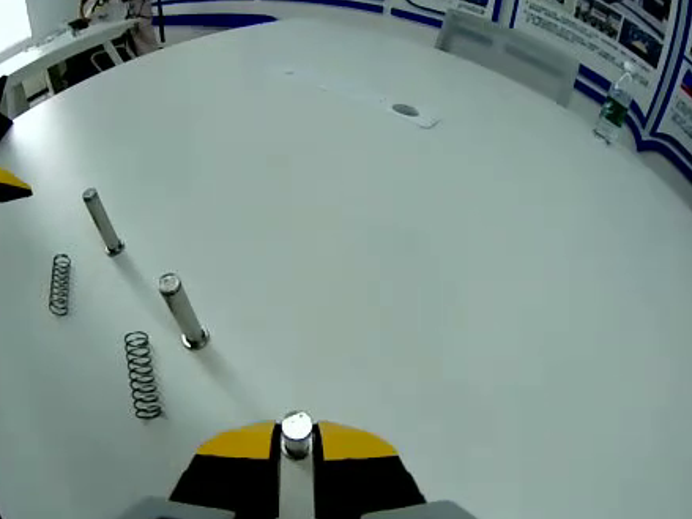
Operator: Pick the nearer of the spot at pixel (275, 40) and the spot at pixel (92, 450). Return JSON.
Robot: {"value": "spot at pixel (92, 450)"}
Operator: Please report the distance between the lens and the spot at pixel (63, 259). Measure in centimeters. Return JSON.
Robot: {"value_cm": 20.2}
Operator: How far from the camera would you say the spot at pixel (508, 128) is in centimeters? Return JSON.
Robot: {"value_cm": 47.5}
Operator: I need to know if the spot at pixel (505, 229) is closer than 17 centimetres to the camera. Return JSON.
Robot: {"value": false}
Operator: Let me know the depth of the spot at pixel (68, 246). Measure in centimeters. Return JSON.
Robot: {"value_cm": 21.2}
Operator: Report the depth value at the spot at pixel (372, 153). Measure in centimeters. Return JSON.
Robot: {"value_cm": 34.3}
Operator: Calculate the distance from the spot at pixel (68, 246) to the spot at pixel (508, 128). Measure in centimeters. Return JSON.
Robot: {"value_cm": 60.7}
